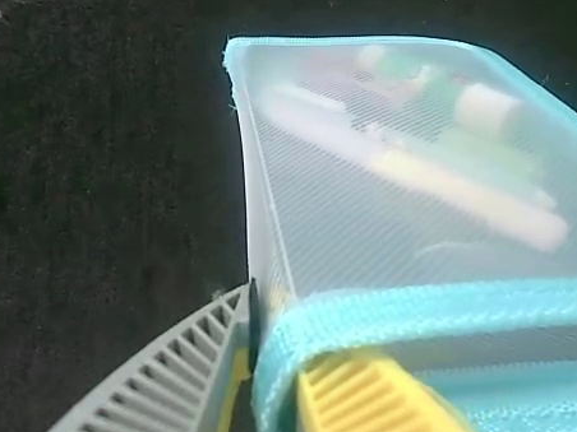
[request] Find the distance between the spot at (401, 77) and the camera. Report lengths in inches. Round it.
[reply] 11
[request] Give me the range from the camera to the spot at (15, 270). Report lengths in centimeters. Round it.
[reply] 34
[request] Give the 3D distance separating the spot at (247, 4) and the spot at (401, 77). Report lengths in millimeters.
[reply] 131
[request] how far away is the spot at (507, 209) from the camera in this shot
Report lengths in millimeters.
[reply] 212
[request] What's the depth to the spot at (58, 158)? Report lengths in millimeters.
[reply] 359
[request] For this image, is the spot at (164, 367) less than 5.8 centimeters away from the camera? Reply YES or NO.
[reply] NO
